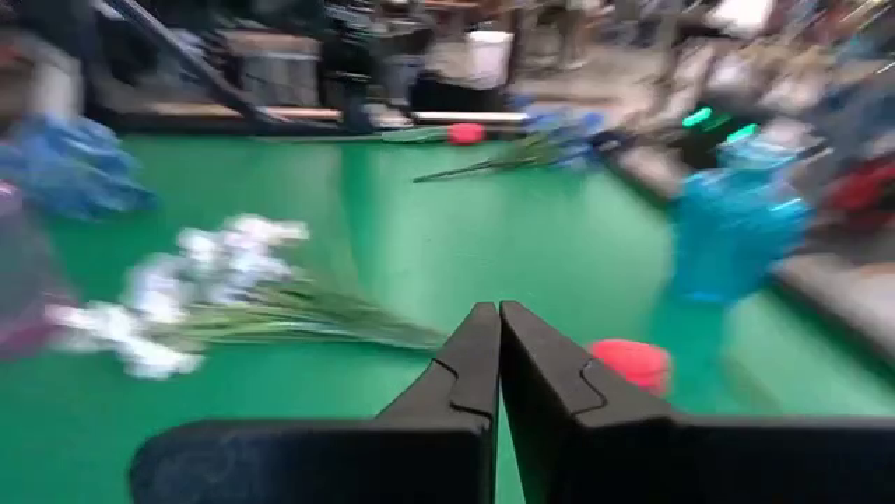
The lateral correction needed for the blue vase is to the right.
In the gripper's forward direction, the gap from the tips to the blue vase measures 227 millimetres.
